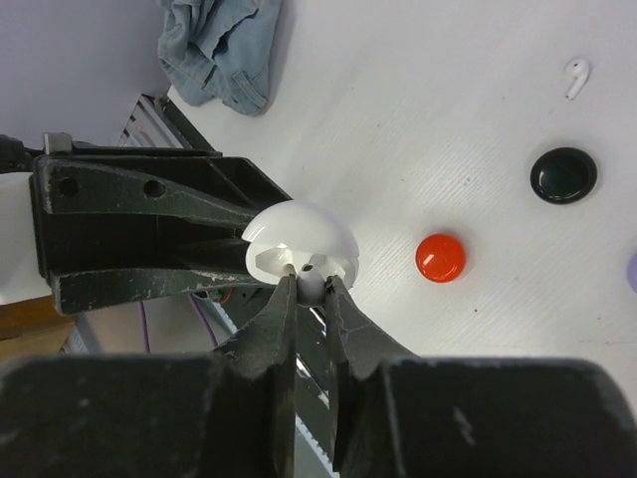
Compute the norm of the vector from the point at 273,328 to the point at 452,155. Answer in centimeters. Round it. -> 35
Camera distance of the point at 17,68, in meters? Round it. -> 0.52
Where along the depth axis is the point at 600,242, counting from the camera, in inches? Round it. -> 13
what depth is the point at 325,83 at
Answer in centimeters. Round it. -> 47
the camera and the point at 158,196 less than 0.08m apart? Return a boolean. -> false
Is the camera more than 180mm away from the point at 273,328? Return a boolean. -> false
